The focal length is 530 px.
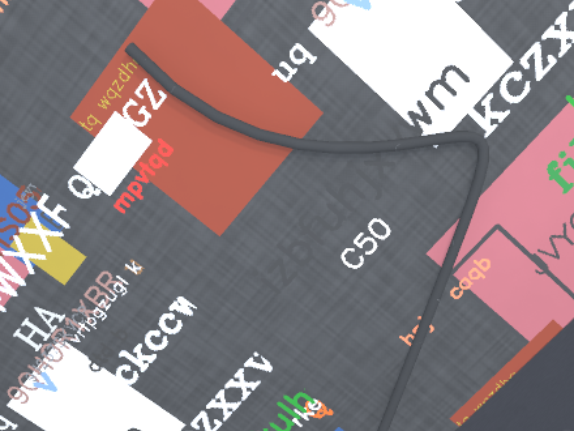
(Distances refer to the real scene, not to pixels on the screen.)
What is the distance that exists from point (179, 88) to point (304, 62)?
0.242ft

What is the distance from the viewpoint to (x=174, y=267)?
13.47 inches

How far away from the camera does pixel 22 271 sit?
34.5 centimetres

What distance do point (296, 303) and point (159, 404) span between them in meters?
0.120

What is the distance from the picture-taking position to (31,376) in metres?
0.361

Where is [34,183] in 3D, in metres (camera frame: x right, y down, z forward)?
(-0.153, -0.019, 0.333)

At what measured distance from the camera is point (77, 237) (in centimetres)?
34.0

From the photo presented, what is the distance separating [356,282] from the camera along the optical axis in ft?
1.121

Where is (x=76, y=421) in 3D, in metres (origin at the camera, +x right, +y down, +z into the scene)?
(-0.146, 0.143, 0.367)

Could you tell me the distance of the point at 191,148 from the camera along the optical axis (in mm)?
326

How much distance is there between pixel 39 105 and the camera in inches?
12.73

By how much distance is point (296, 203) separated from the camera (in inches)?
13.06

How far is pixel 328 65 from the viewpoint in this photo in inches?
12.38

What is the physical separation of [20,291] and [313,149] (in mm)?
209

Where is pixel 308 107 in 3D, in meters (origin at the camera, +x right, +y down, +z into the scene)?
(0.013, -0.064, 0.320)
